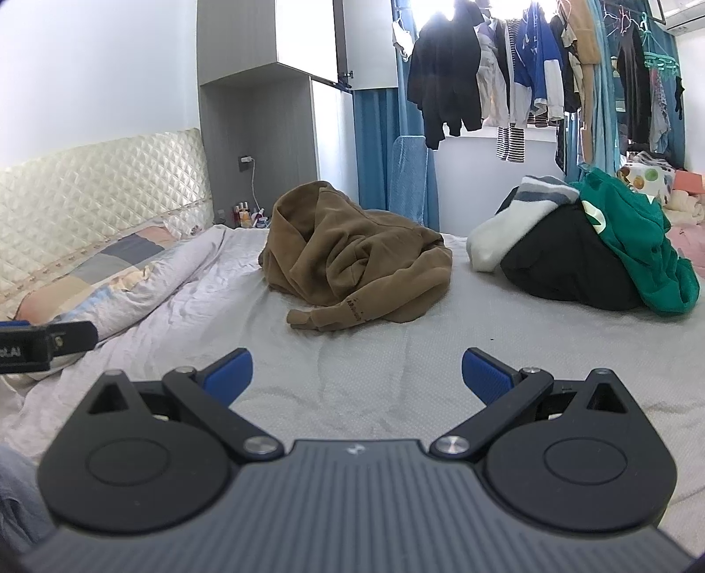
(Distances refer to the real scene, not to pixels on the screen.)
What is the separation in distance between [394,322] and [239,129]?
5.251 ft

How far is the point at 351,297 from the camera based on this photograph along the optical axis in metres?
0.57

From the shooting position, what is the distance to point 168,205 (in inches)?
48.05

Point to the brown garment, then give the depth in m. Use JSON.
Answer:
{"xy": [353, 260], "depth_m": 0.668}

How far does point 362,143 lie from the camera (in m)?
2.32

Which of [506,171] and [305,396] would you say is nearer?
[305,396]

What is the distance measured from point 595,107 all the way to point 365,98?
1608 millimetres

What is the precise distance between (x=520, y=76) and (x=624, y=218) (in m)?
1.41

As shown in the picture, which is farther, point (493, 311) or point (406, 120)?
point (406, 120)

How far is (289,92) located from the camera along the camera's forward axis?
156.9 cm

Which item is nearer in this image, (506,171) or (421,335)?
(421,335)

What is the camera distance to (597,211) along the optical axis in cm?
52.2

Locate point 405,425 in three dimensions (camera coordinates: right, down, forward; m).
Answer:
(0.057, 0.188, 0.387)

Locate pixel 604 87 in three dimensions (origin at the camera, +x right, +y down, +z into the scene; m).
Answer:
(1.193, -0.931, 1.068)

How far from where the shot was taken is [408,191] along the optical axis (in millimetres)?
1839

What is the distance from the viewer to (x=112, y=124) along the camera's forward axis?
3.099 ft

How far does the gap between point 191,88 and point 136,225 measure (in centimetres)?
82.0

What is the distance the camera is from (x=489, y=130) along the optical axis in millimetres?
2096
